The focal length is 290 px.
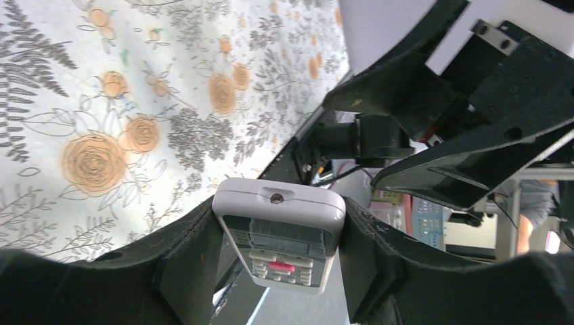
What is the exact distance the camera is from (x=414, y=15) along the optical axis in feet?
2.059

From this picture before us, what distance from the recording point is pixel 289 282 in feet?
0.542

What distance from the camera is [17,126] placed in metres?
0.157

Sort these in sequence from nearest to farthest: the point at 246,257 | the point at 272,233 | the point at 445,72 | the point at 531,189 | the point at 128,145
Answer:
the point at 272,233, the point at 246,257, the point at 128,145, the point at 445,72, the point at 531,189

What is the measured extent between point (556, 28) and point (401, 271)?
21.4cm

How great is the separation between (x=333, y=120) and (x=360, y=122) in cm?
12.6

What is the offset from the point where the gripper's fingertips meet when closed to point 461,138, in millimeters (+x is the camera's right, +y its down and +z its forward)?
(105, -35, 21)

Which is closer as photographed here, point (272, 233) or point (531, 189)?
point (272, 233)

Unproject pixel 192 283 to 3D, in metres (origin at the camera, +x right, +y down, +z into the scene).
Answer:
(-0.028, 0.035, 0.086)

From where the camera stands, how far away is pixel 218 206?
113 millimetres

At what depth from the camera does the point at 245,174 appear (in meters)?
0.338

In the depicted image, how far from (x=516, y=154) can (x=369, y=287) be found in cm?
15.0

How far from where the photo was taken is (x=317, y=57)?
1.759ft

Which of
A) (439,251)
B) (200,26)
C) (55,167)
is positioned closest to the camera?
(439,251)

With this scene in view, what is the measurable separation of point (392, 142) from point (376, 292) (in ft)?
1.235

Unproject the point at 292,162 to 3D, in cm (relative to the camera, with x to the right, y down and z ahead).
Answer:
(0.7, -0.4, 44.1)

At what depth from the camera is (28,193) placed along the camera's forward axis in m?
0.160

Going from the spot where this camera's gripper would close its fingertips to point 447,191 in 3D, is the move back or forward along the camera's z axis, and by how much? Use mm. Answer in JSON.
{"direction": "forward", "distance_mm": 48}

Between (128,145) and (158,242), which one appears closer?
(158,242)

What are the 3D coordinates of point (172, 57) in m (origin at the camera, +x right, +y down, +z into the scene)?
(-0.100, -0.092, 0.248)

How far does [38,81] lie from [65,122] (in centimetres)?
2.5

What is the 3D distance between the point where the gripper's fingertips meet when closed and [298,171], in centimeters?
30.0

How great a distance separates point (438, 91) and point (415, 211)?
707 mm

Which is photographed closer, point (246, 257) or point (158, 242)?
point (158, 242)

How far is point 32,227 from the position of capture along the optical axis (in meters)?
0.162

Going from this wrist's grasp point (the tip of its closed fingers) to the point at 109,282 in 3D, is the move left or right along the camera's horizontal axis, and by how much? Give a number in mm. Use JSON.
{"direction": "left", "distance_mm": 27}

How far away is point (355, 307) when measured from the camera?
10.4 centimetres
